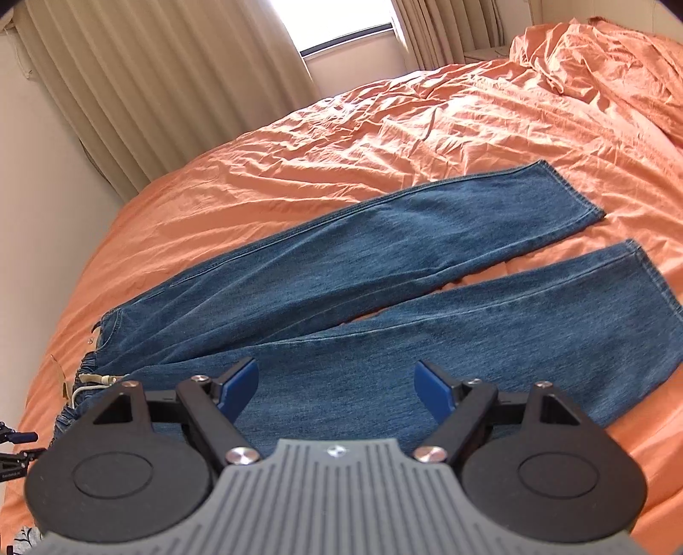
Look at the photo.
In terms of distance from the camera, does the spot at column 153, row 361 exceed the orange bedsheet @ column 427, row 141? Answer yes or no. No
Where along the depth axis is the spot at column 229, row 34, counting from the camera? ~47.6 inches
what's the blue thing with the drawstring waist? a pair of denim pants
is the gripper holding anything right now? no, nothing in its grip
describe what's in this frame A pair of blue jeans with a drawstring lies flat on an orange bedsheet, with a gripper in the foreground and beige curtains by a window behind.
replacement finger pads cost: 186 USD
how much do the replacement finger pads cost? 186 USD
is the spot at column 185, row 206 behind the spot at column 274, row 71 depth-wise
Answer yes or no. No
